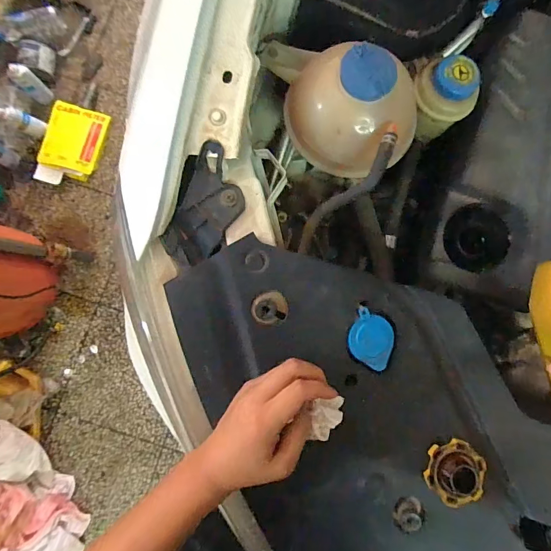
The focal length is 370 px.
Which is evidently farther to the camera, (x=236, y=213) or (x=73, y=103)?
(x=73, y=103)

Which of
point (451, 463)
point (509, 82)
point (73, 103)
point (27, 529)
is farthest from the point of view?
point (73, 103)

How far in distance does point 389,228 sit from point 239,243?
254mm

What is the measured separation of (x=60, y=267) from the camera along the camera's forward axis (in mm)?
1259

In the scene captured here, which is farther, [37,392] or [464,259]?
[37,392]

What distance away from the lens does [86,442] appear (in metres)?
1.327

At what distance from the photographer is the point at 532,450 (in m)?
0.401

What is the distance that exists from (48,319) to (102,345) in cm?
19.0

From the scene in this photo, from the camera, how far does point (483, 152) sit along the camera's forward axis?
1.574 ft

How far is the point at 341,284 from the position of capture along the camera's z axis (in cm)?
41.4

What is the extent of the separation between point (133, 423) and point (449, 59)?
1.381m

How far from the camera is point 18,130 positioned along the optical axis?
1.339 metres

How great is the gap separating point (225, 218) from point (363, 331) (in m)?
0.191

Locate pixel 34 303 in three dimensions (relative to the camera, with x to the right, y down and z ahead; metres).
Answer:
(-0.856, 0.096, 1.384)

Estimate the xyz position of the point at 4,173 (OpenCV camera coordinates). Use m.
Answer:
(-0.963, -0.368, 1.358)

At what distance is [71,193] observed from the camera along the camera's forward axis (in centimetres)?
138.8

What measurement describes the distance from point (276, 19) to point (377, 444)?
1.843 ft

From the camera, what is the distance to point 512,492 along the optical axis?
0.402m

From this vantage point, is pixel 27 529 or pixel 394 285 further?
pixel 27 529

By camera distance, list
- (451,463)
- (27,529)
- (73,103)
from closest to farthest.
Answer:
(451,463), (27,529), (73,103)

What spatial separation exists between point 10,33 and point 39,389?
4.216ft

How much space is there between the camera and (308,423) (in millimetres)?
348

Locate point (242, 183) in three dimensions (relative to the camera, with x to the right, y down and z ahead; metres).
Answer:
(-0.035, -0.101, 0.397)
